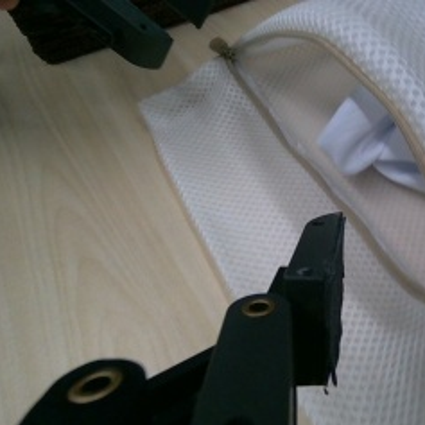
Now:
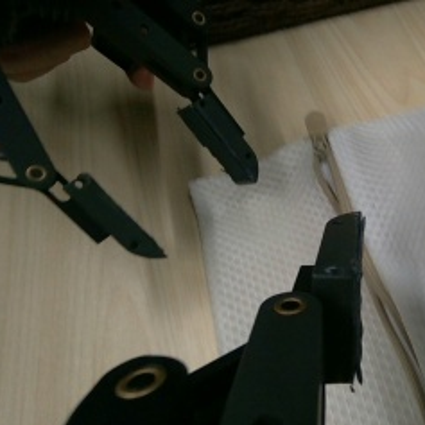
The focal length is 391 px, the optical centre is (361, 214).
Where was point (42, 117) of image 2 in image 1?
out of view
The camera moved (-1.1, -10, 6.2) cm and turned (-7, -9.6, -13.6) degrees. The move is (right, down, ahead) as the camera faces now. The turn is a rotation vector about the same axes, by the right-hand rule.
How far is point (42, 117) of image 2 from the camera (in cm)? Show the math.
In image 1: out of view, so can't triangulate
Estimated depth: about 23.1 cm
